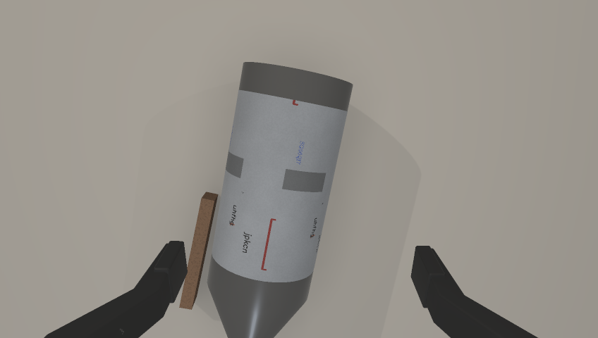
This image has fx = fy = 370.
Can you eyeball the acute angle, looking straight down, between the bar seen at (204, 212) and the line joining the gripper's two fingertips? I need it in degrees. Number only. 78
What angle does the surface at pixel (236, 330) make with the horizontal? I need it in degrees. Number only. 35
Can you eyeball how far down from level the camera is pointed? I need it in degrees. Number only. 79
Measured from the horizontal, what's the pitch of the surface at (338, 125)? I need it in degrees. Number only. 53
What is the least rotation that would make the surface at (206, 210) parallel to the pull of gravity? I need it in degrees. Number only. 90
